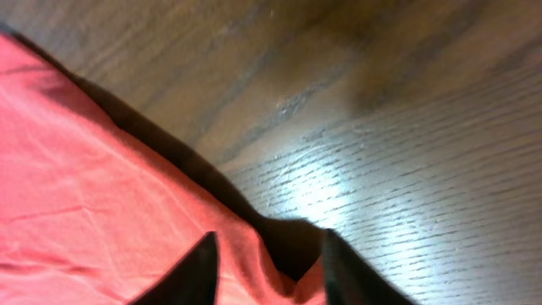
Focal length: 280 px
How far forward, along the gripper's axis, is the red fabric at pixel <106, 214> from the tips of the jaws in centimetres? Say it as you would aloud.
Ten centimetres

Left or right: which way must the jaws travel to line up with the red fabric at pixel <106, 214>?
Left

